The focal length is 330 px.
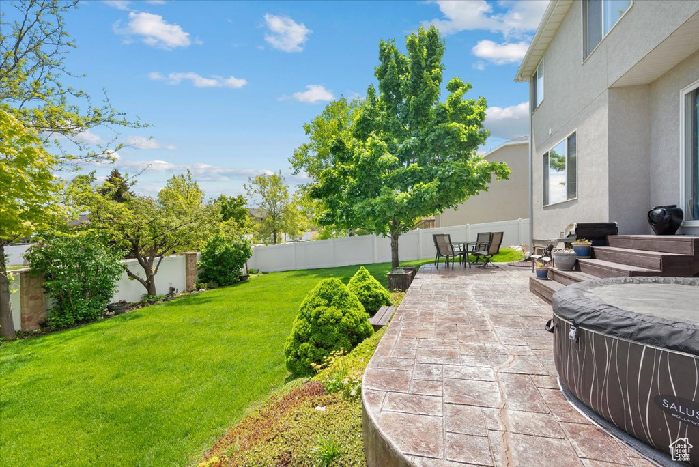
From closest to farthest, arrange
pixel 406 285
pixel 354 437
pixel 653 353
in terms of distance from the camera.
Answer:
pixel 653 353
pixel 354 437
pixel 406 285

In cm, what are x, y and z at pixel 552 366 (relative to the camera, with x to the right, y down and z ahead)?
(164, 108, 266)

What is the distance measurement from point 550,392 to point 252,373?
388cm

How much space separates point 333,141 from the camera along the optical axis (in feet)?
38.9

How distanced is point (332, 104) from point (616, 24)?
52.0ft

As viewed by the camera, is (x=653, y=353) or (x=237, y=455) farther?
(x=237, y=455)

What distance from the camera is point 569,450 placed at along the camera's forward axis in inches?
66.7

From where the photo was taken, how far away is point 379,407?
2105 millimetres

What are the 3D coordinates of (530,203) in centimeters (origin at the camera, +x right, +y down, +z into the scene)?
(562, -94, 1021)

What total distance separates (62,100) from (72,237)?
149 inches

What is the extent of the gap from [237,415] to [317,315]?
140 centimetres

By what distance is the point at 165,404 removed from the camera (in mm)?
4117

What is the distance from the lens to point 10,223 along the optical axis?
6336 mm

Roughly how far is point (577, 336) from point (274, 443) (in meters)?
2.23

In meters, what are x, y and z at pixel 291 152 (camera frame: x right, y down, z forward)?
(-3.77, -5.22, 21.27)

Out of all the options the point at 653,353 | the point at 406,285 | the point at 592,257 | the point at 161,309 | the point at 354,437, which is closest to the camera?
the point at 653,353

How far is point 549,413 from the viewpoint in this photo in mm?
2035

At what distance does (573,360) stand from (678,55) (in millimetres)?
5182

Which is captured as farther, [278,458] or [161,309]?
[161,309]

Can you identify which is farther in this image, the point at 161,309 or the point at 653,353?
the point at 161,309

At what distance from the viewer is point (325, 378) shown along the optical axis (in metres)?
3.37

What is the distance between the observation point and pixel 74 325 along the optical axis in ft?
28.3

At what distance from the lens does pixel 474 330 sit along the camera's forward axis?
368 cm
